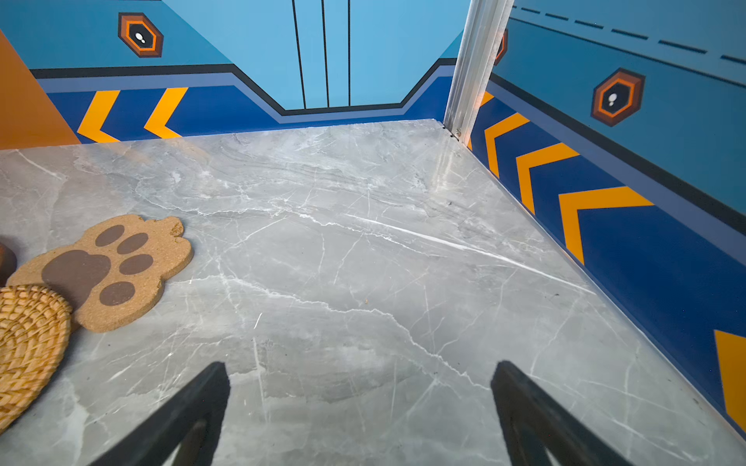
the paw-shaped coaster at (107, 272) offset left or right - left by 0.206 m
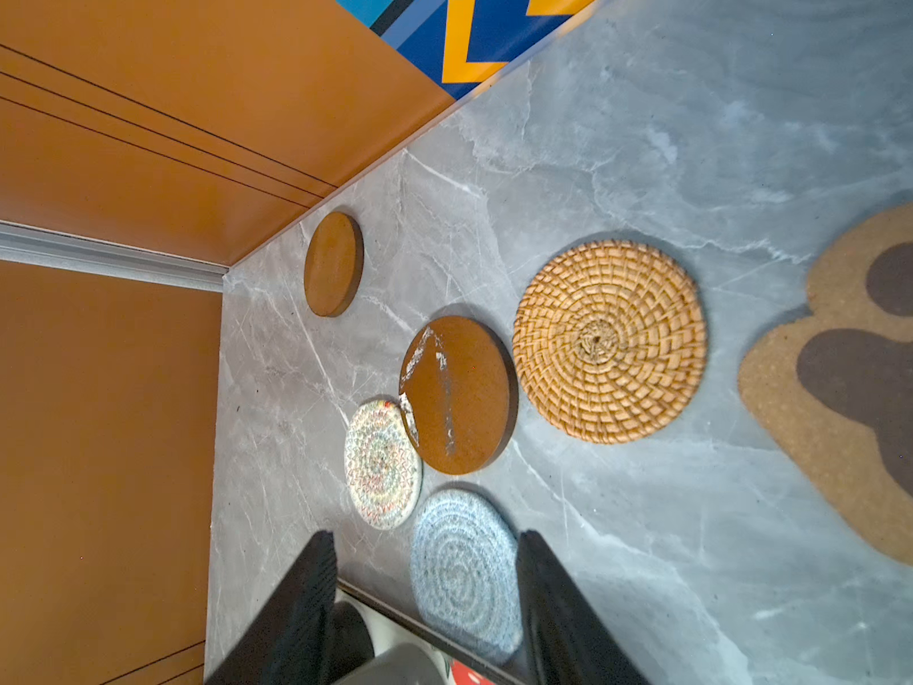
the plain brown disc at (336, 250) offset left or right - left by 0.098 m
